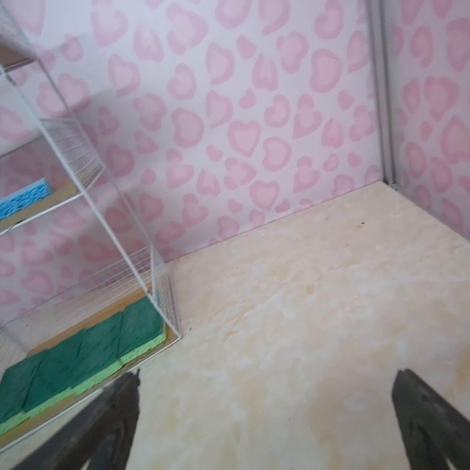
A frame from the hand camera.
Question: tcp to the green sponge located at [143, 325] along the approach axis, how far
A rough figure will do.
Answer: around 26 centimeters

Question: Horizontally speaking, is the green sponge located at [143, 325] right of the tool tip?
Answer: no

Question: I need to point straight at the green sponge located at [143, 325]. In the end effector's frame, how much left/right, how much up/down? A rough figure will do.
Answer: left: 20 centimeters, down: 23 centimeters

